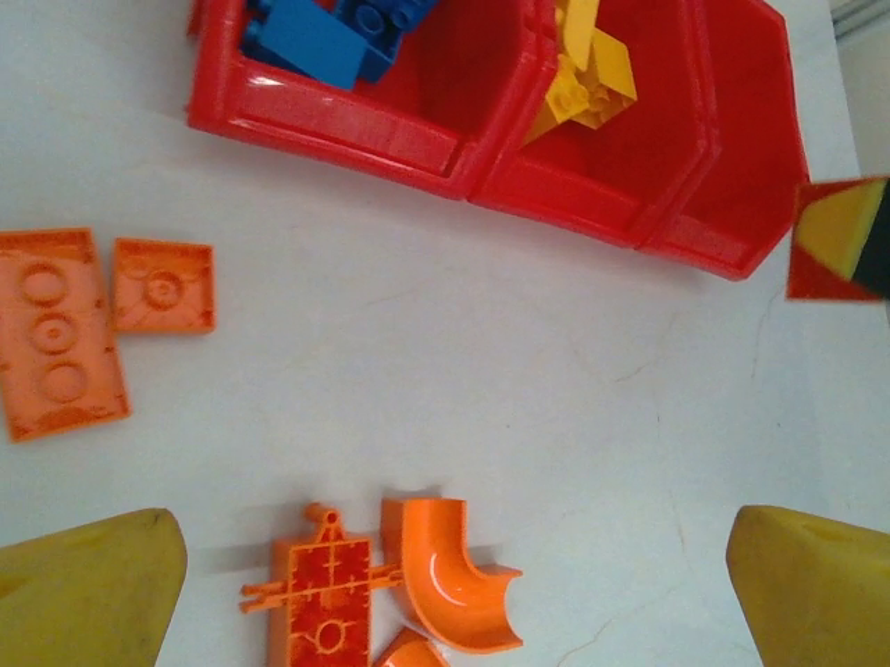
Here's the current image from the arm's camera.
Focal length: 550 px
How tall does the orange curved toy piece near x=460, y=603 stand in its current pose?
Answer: In this pose, the height of the orange curved toy piece near x=460, y=603 is 0.7 inches.
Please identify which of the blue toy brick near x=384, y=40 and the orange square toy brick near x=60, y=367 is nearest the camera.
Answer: The nearer to the camera, of the blue toy brick near x=384, y=40 and the orange square toy brick near x=60, y=367, is the orange square toy brick.
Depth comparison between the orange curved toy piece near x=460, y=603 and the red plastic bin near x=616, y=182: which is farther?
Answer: From the camera's viewpoint, the farther of the orange curved toy piece near x=460, y=603 and the red plastic bin near x=616, y=182 is the red plastic bin.
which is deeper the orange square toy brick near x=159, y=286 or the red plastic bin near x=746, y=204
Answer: For the orange square toy brick near x=159, y=286 versus the red plastic bin near x=746, y=204, the deeper object is the red plastic bin.
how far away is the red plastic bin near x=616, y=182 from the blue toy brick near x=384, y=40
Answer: The red plastic bin near x=616, y=182 lies at a distance from the blue toy brick near x=384, y=40 of about 6.1 inches.
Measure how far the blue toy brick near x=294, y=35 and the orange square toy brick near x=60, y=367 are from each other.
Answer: The distance separating the blue toy brick near x=294, y=35 and the orange square toy brick near x=60, y=367 is roughly 5.7 inches.
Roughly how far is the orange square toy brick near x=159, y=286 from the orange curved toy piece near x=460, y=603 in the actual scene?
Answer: The Euclidean distance from the orange square toy brick near x=159, y=286 to the orange curved toy piece near x=460, y=603 measures 6.9 inches.
